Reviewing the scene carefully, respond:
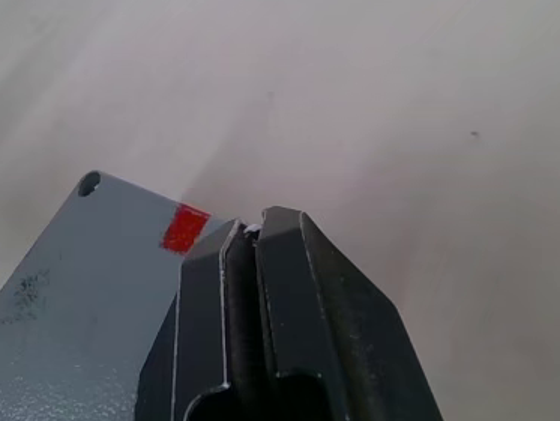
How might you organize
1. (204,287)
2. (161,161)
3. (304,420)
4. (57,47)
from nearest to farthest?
1. (304,420)
2. (204,287)
3. (161,161)
4. (57,47)

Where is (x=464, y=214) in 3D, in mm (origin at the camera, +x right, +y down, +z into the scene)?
(46, 1, 151)

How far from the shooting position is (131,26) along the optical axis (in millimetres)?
252

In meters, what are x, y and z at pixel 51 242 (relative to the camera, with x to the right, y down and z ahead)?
(-0.055, 0.008, 0.136)

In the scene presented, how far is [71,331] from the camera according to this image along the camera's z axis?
0.360ft

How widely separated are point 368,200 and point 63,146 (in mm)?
128

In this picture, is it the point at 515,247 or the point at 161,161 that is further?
the point at 161,161

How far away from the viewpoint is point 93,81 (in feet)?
0.782

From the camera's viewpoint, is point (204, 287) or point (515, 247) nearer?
point (204, 287)

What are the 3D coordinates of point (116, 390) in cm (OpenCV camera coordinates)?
(-2.8, 3.0, 9.6)

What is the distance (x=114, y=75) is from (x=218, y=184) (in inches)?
3.48

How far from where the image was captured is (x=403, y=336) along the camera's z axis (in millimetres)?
72

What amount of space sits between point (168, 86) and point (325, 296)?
162 millimetres

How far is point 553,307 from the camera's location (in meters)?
0.133

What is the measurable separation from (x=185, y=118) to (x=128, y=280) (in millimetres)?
100

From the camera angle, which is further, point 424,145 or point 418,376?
point 424,145

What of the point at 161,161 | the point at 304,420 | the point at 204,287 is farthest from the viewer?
the point at 161,161

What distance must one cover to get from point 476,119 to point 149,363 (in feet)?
0.398

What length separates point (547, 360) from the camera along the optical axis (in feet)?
0.415

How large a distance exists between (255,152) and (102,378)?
3.81 inches

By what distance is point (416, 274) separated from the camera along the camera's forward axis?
0.472ft

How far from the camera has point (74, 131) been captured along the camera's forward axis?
0.225 meters

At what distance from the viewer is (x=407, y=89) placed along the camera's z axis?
18.1 cm
